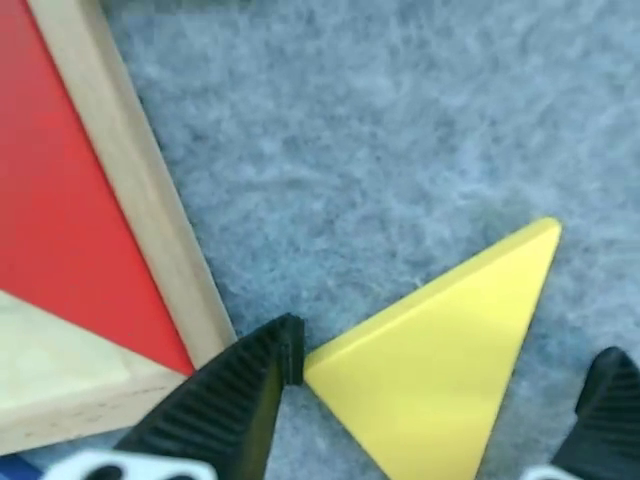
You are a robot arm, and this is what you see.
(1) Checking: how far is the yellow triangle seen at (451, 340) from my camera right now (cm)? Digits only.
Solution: 10.5
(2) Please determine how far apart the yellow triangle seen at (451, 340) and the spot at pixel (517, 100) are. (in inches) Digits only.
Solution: 2.1
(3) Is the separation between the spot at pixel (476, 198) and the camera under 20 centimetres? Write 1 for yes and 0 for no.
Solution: 1
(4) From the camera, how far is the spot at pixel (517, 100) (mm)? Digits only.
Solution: 92
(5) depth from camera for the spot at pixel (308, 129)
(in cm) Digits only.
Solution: 9.8
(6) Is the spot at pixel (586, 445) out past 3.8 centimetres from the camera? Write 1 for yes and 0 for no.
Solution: 1
